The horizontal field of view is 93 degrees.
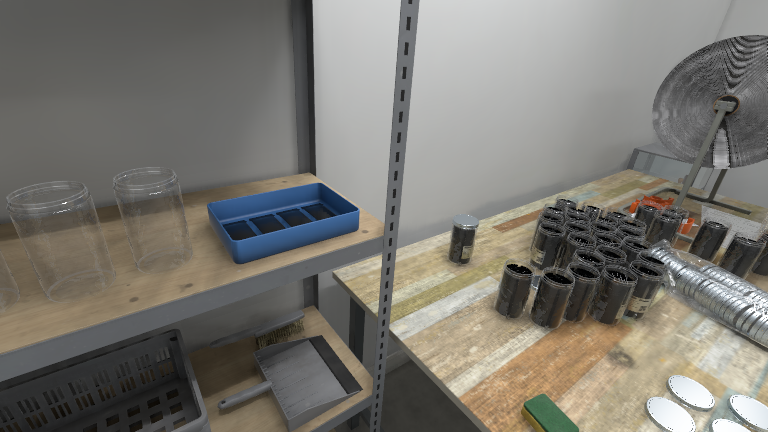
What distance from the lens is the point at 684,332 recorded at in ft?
3.468

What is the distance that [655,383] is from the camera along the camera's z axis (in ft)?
2.910

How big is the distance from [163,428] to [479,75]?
1444 mm

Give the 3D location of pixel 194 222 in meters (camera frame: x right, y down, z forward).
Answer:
(-0.398, 0.014, 0.767)

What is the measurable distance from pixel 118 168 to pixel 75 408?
1.886ft

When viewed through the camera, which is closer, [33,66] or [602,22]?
[33,66]

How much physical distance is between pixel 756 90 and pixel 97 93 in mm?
2083

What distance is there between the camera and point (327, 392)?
0.985 meters

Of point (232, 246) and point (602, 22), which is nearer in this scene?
point (232, 246)

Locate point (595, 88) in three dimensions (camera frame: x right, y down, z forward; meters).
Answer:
(1.114, -0.672, 1.924)

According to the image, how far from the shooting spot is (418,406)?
163.1 cm

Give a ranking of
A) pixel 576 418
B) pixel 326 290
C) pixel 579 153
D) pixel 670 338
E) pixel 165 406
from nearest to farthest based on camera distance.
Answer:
pixel 576 418
pixel 165 406
pixel 670 338
pixel 326 290
pixel 579 153

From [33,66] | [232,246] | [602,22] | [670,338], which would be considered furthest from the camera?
[602,22]

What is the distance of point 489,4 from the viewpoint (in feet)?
4.126

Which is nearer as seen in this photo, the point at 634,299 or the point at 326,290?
the point at 634,299

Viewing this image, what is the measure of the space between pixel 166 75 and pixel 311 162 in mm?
403

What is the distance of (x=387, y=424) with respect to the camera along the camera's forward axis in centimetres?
154.7

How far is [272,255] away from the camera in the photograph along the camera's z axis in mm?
672

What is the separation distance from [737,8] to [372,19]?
3097 mm

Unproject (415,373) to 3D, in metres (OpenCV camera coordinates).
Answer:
(0.154, 0.772, 1.790)

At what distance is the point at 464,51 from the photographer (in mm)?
1274

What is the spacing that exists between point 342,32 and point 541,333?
0.990 m

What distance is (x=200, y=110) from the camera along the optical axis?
0.856 metres
